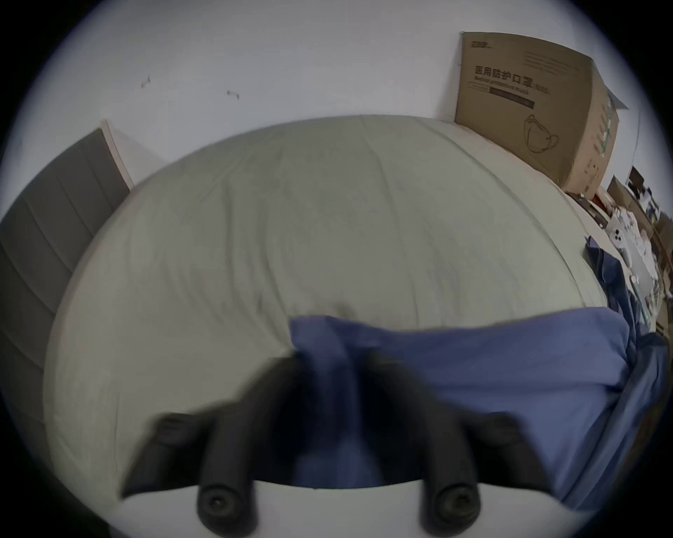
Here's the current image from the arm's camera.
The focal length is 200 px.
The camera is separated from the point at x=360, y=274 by 14 centimeters.
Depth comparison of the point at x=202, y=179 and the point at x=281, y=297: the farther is the point at x=202, y=179.
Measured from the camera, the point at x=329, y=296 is 13 centimeters away.
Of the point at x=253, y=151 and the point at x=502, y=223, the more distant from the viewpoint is the point at x=253, y=151.
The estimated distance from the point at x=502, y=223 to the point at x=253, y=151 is 47 centimeters.
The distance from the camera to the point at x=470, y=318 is 12 centimeters.
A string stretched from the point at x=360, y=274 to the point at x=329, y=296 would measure 3 centimeters.
